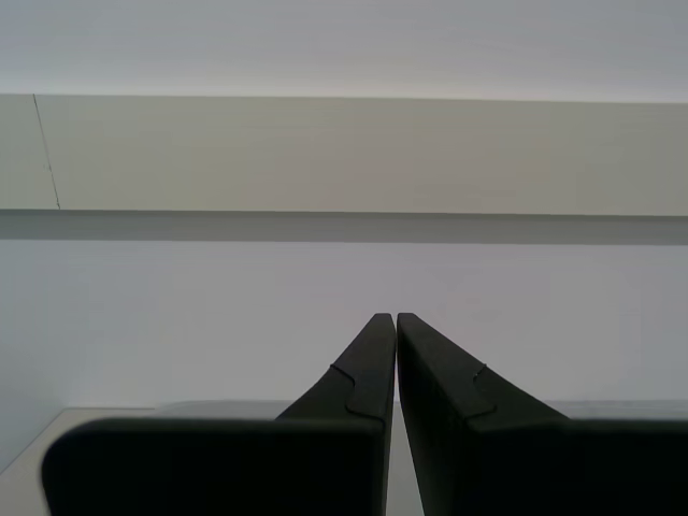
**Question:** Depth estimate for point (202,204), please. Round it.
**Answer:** 44 centimeters.

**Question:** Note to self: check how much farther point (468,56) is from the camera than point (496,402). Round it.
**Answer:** 36 centimeters.

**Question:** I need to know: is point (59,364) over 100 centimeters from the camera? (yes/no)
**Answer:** No.

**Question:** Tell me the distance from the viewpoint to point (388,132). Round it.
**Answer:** 41 centimeters.

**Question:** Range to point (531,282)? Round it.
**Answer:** 51 centimeters.

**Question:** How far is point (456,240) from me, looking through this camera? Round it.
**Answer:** 50 centimeters.

